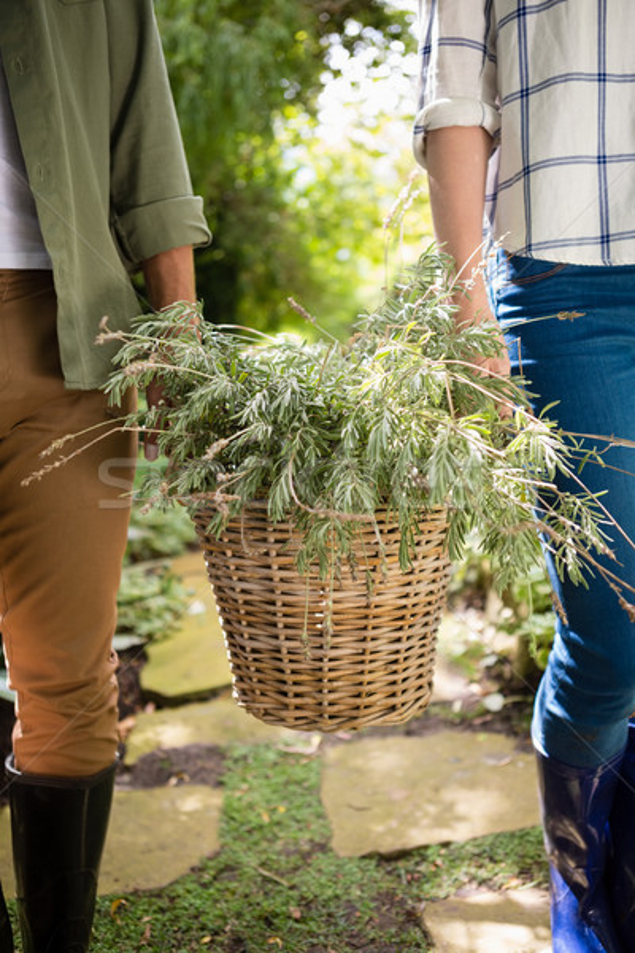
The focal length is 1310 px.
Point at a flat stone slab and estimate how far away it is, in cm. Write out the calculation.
Location: (426, 790)
Edges: (323, 799), (535, 780)
Apparent size = √((535 − 323)² + (799 − 780)²) = 213 px
True size ≈ 45.5 cm
Depth = focal length × true size / apparent size = 1310 × 45.5 / 213 = 279.8 cm
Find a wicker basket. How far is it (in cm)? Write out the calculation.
Location: (297, 636)
Edges: (215, 591), (434, 655)
Apparent size = √((434 − 215)² + (655 − 591)²) = 228 px
True size ≈ 33.9 cm
Depth = focal length × true size / apparent size = 1310 × 33.9 / 228 = 194.8 cm
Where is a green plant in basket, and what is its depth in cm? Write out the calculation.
Location: (364, 431)
Edges: (116, 374), (602, 507)
Apparent size = √((602 − 116)² + (507 − 374)²) = 504 px
True size ≈ 70.9 cm
Depth = focal length × true size / apparent size = 1310 × 70.9 / 504 = 184.3 cm
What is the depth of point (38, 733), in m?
2.053
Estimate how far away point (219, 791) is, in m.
2.839
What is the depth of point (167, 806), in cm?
277.0
